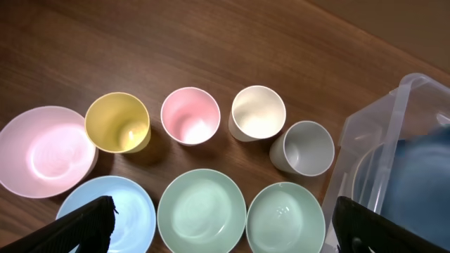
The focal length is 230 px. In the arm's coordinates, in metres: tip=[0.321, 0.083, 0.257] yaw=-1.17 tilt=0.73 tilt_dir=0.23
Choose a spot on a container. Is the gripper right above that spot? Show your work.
Container: pixel (394, 112)
Where the gripper would land: (197, 193)
Offset right in the image: about 0.243 m
Offset up in the image: about 0.105 m
Image right, in the arm's axes = (cos(yaw), sin(yaw)) = (cos(-1.17), sin(-1.17)) = (0.390, -0.921)
Image up, in the arm's axes = (-sin(yaw), cos(yaw)) = (0.921, 0.390)
Move = offset right * image right + offset up * image up = 0.243 * (0.390, -0.921) + 0.105 * (0.921, 0.390) = (0.191, -0.183) m
New position = tip + move = (0.321, 0.083) + (0.191, -0.183) = (0.512, -0.100) m
Length of the move = sqrt(0.191^2 + (-0.183)^2) = 0.265 m
Lined up (within 0.02 m)? 0.265 >= 0.02, so no
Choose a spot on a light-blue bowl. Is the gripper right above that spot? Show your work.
Light-blue bowl: pixel (126, 206)
Where the gripper would land: (197, 193)
Offset right in the image: about -0.102 m
Offset up in the image: about -0.020 m
Image right, in the arm's axes = (cos(yaw), sin(yaw)) = (cos(-1.17), sin(-1.17)) = (0.390, -0.921)
Image up, in the arm's axes = (-sin(yaw), cos(yaw)) = (0.921, 0.390)
Move = offset right * image right + offset up * image up = -0.102 * (0.390, -0.921) + (-0.020) * (0.921, 0.390) = (-0.058, 0.086) m
New position = tip + move = (0.321, 0.083) + (-0.058, 0.086) = (0.263, 0.169) m
Length of the move = sqrt((-0.058)^2 + 0.086^2) = 0.104 m
Lined up (within 0.02 m)? 0.104 >= 0.02, so no
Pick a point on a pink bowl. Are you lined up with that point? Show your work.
Pink bowl: pixel (46, 152)
Where the gripper would land: (197, 193)
Offset right in the image: about -0.225 m
Offset up in the image: about 0.056 m
Image right, in the arm's axes = (cos(yaw), sin(yaw)) = (cos(-1.17), sin(-1.17)) = (0.390, -0.921)
Image up, in the arm's axes = (-sin(yaw), cos(yaw)) = (0.921, 0.390)
Move = offset right * image right + offset up * image up = -0.225 * (0.390, -0.921) + 0.056 * (0.921, 0.390) = (-0.036, 0.229) m
New position = tip + move = (0.321, 0.083) + (-0.036, 0.229) = (0.285, 0.312) m
Length of the move = sqrt((-0.036)^2 + 0.229^2) = 0.232 m
Lined up (within 0.02 m)? 0.232 >= 0.02, so no
